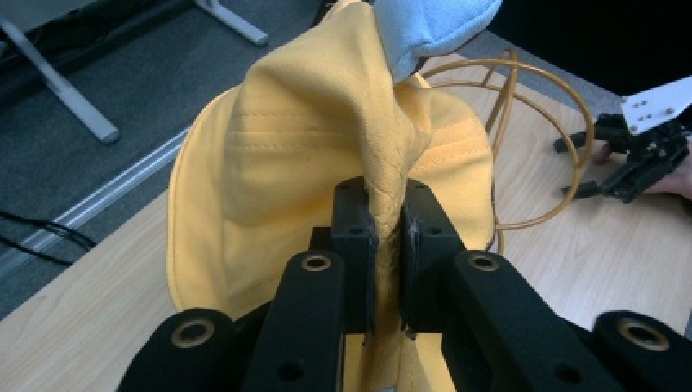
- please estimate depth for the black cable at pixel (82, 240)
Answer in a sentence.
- The estimated depth of the black cable at pixel (82, 240) from the camera is 109.7 centimeters.
